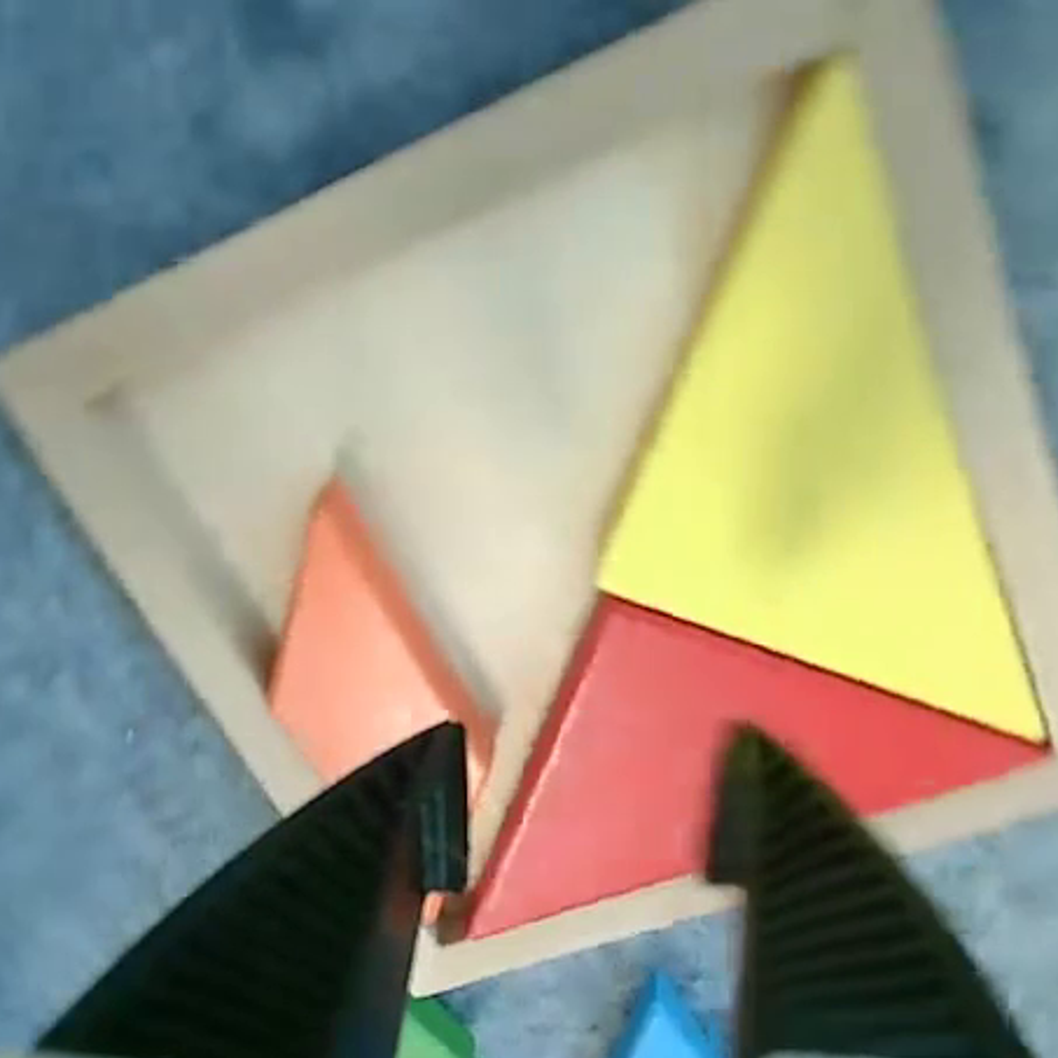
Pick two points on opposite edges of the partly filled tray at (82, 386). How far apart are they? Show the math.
True span ≈ 12.1 cm
Edges: (146, 620), (1025, 364)
Span in the image = √((1025 − 146)² + (620 − 364)²) = 916 px
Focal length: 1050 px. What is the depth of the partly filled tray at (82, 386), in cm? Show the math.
Depth = focal length × true span / span in the image = 1050 × 12.1 / 916 = 13.9 cm
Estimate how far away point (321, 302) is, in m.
0.14
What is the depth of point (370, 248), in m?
0.13
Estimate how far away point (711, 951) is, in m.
0.18
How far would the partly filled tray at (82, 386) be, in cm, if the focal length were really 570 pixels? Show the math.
Depth = focal length × true span / span in the image = 570 × 12.1 / 916 = 7.5 cm
